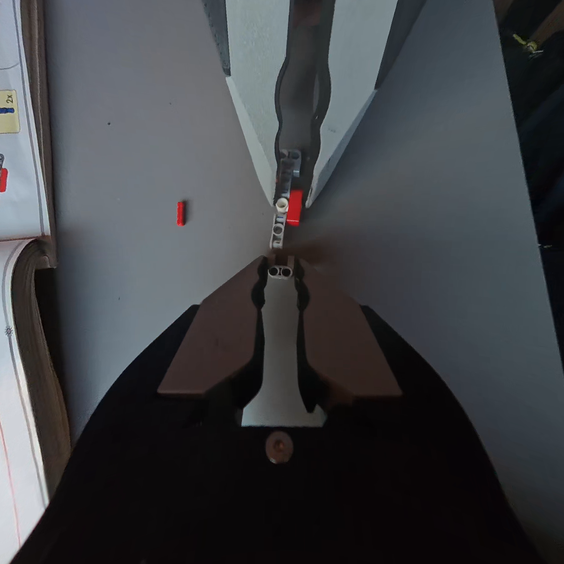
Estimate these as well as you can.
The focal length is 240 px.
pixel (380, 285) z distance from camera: 152 mm
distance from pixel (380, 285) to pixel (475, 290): 58 mm
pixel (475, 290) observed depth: 148 mm
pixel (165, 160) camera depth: 164 mm
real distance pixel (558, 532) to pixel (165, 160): 332 mm
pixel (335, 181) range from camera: 157 mm
